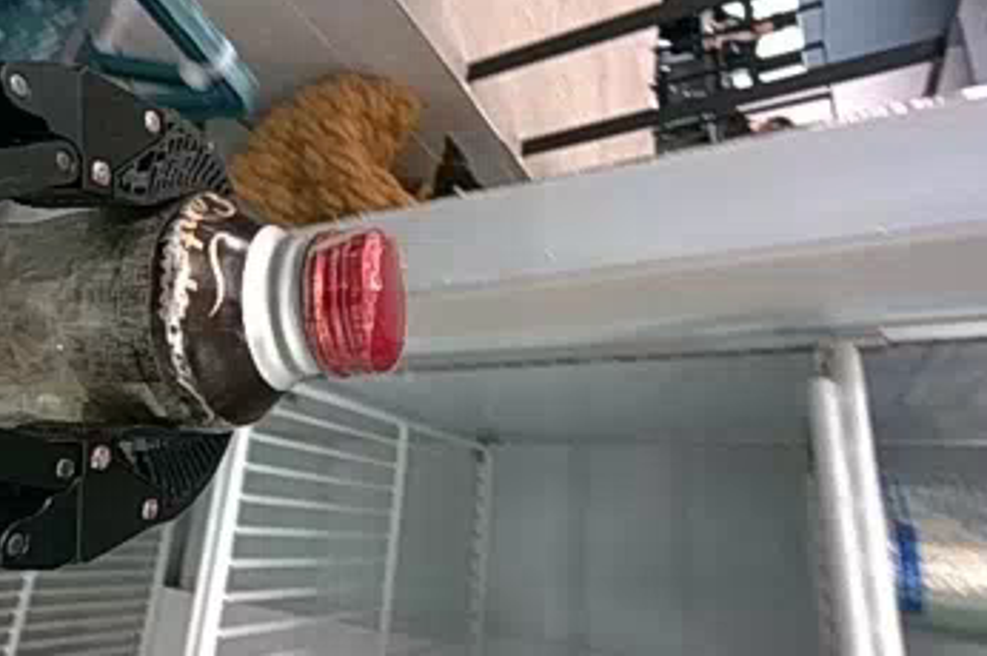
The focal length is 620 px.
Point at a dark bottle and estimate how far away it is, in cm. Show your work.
Position in the image: (115, 318)
Opposite edges: (158, 212), (158, 423)
Size in pixels = 423 - 212 = 211 px
Actual size: about 4.7 cm
Depth = focal length * actual size / size in pixels = 620 * 4.7 / 211 = 13.8 cm
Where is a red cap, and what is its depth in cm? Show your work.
Position in the image: (355, 292)
Opposite edges: (353, 232), (353, 375)
Size in pixels = 375 - 232 = 143 px
Actual size: about 3.1 cm
Depth = focal length * actual size / size in pixels = 620 * 3.1 / 143 = 13.4 cm
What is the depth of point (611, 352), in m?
0.283
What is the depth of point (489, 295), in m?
0.237
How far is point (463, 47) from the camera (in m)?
1.215
